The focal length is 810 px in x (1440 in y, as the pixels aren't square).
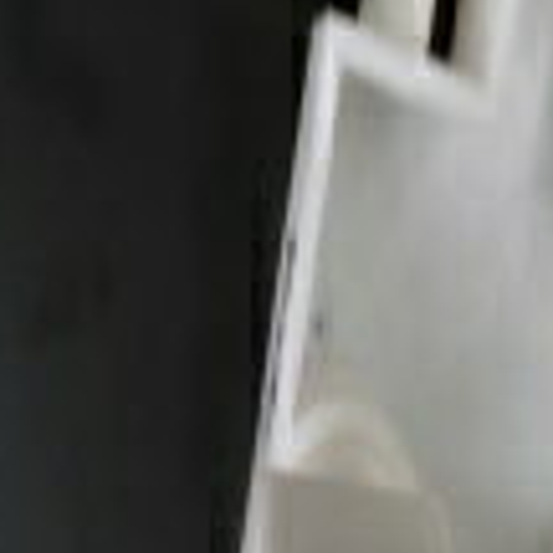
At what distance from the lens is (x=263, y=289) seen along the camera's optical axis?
17.9cm

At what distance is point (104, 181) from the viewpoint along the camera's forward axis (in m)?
0.174

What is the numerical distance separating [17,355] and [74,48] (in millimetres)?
39

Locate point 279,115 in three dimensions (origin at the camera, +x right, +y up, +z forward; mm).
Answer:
(1, 20, 175)

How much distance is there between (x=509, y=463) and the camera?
179 mm

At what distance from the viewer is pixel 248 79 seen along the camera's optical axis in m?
0.174

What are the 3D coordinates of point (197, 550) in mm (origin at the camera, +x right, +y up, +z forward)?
(-18, -35, 185)

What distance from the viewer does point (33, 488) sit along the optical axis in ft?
0.593

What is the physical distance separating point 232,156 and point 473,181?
2.06 inches

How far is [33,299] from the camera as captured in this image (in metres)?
0.176

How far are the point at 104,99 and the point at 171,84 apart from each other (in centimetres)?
1.4

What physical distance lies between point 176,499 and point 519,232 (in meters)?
0.083

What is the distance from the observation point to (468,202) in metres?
0.174

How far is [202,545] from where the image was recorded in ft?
0.605

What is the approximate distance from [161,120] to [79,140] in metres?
0.017

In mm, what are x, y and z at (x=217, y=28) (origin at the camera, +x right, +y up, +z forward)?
(-13, 30, 172)

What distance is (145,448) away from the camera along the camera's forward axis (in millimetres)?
181
